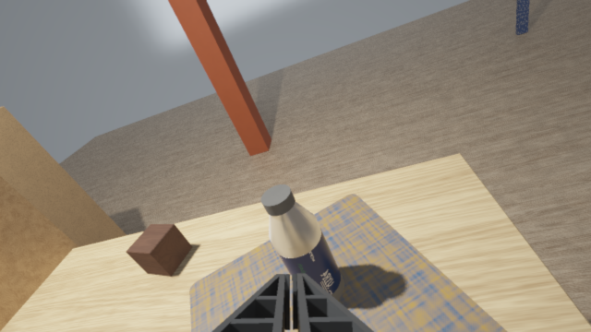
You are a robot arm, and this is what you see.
closer to camera (pixel (310, 136) vs the bottle at (301, 240)): bottle at (301, 240)
pixel (506, 119) distance from lens (feet): 5
depth reading for pixel (472, 102) (feet): 6
